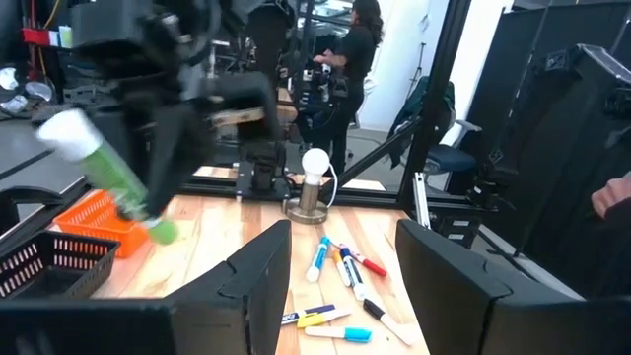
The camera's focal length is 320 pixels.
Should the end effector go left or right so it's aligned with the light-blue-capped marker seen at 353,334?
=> right
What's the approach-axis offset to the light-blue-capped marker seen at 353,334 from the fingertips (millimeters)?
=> 223 mm
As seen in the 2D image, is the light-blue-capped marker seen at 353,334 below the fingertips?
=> yes
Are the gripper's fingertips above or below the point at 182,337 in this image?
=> above
